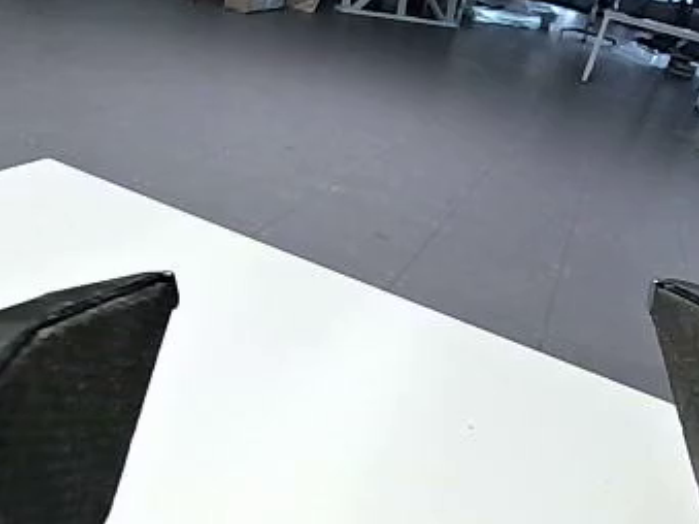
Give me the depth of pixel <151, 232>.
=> 49.7 centimeters
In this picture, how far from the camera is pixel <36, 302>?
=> 8.0 centimeters
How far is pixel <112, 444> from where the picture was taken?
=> 8.5 centimeters
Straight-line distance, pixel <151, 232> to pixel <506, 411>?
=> 29.6 centimeters
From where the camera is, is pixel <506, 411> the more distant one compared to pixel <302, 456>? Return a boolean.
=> true
